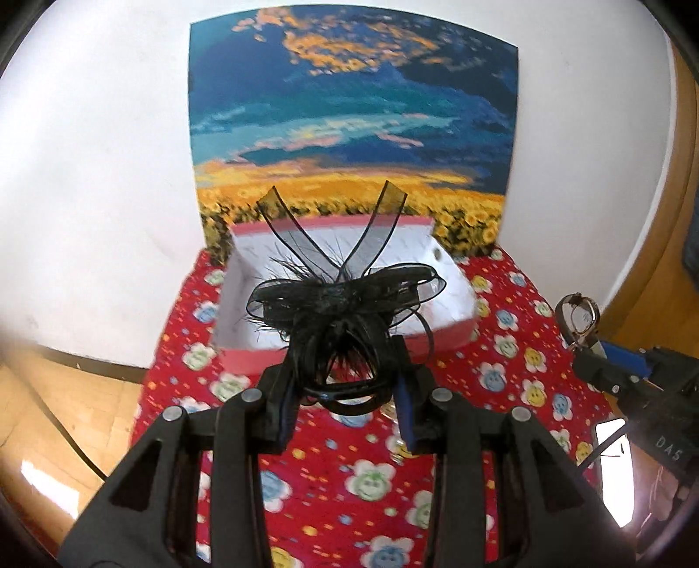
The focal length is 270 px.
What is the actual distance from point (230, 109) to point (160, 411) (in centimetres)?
37.1

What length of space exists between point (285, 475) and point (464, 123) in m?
0.473

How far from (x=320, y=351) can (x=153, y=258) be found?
0.516 m

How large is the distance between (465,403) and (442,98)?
1.247ft

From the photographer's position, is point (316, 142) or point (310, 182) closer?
point (316, 142)

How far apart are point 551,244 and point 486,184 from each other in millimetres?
326

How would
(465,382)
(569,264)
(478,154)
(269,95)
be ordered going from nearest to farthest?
(465,382), (269,95), (478,154), (569,264)

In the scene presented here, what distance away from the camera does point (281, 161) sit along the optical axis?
0.329 m

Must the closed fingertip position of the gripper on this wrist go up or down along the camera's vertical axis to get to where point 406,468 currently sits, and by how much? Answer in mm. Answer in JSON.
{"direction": "down", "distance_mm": 129}

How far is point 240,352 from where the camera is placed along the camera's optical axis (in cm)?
22.5

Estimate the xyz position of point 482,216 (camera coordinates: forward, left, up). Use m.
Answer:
(0.400, -0.230, 0.105)

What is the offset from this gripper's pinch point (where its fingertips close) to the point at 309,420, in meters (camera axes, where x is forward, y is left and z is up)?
(0.092, 0.033, -0.096)

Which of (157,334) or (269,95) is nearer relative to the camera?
(269,95)

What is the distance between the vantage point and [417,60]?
0.860 feet

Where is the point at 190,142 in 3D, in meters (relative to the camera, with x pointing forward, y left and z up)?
(0.292, 0.215, 0.190)

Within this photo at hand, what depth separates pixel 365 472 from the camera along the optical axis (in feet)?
0.603

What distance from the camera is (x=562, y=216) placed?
0.469 meters

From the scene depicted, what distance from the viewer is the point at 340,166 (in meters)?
0.342

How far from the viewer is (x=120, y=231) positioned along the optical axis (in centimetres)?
39.0

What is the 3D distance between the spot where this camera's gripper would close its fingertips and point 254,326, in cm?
20.4

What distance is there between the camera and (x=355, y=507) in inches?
6.20

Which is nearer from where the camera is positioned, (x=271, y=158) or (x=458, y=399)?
(x=458, y=399)

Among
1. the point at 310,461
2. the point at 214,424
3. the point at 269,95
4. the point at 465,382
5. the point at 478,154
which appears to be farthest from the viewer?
the point at 478,154

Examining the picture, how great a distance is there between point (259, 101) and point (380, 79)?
16.0 cm

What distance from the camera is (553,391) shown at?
227mm

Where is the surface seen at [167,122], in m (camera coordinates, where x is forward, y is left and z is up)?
(0.296, 0.275, 0.242)

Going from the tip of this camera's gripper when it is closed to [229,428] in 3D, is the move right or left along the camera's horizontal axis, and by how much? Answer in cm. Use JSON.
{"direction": "left", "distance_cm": 3.2}
